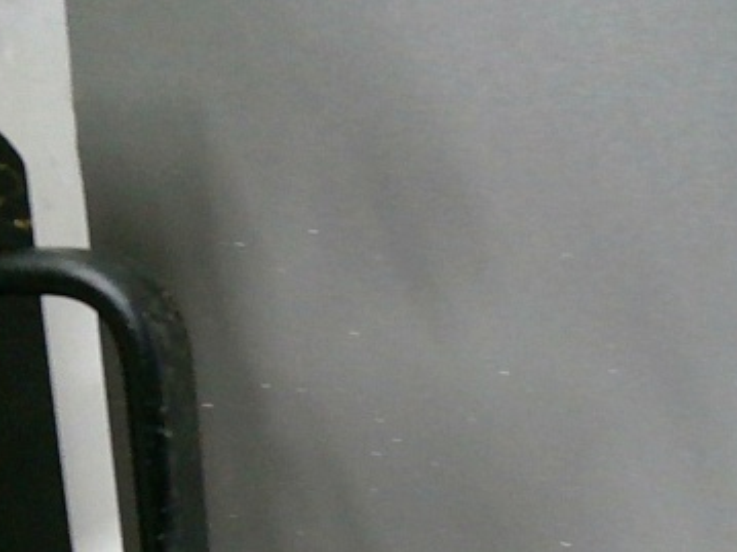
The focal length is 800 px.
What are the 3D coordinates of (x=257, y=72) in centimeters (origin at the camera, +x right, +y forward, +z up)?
(-3.6, 28.4, 6.7)

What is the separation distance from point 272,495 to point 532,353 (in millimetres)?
111

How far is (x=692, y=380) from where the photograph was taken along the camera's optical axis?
0.851 feet

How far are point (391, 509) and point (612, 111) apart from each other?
0.160 meters

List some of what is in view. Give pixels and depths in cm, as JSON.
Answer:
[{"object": "black bar handle", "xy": [171, 483], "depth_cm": 13.8}]

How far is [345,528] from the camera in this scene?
292 mm

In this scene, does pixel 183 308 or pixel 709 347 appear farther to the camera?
pixel 183 308

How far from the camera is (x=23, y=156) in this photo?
171 mm

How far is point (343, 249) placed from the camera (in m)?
0.283

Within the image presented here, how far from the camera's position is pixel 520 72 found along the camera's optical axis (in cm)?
26.4

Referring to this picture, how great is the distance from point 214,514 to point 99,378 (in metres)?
0.129

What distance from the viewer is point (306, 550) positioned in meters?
0.296

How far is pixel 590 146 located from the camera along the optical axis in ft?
0.856

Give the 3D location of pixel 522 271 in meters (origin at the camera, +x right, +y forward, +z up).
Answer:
(0.053, 0.269, 0.001)

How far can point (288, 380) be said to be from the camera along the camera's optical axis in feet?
0.958

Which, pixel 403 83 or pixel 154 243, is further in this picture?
pixel 154 243

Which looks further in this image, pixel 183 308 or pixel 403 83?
pixel 183 308

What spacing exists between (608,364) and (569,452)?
35 mm
